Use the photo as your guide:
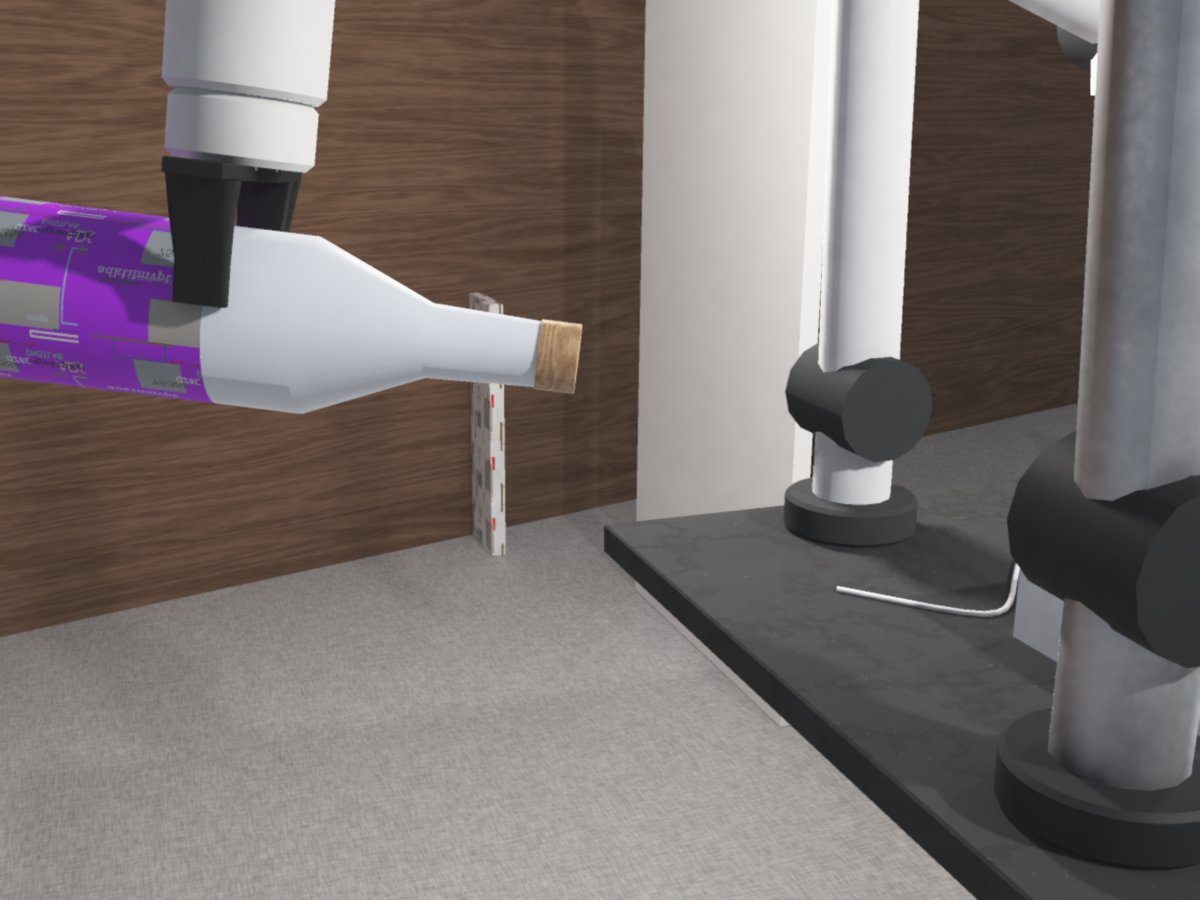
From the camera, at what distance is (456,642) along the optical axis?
325.5 cm

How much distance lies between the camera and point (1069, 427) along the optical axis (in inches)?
210.06

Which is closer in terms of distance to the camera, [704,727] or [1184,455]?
[1184,455]

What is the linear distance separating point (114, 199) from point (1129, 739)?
2936mm

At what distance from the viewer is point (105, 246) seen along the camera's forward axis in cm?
53.8

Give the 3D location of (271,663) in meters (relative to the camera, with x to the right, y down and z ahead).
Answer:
(-0.769, 0.500, 3.128)

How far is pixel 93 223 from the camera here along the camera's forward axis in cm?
54.6

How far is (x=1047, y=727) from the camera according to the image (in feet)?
2.73

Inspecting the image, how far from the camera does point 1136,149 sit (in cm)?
67.2

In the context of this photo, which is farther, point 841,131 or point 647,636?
point 647,636

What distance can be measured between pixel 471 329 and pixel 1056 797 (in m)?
0.44

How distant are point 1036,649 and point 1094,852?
29.8 cm

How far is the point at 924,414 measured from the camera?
124.4 cm

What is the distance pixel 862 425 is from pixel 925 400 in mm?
69

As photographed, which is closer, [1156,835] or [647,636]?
[1156,835]

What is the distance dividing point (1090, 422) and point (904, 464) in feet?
13.62

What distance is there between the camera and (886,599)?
1.12m

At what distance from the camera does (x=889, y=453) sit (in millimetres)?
1240

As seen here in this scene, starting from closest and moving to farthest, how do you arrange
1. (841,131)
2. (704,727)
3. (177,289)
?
1. (177,289)
2. (841,131)
3. (704,727)

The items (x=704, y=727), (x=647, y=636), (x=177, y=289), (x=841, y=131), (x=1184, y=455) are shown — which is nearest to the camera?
(x=177, y=289)

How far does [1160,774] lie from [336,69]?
121.62 inches

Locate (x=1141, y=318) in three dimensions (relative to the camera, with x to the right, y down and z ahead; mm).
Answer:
(281, -68, 692)

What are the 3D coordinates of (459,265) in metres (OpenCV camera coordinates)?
(-0.398, -0.523, 3.785)
